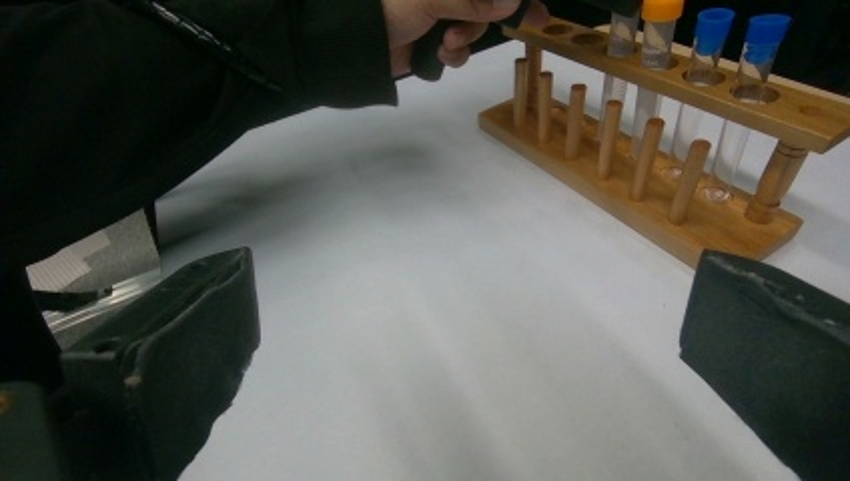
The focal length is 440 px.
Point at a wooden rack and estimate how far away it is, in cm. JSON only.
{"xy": [742, 225], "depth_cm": 26.2}
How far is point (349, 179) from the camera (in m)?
0.375
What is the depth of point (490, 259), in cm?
29.0
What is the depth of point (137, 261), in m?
1.328
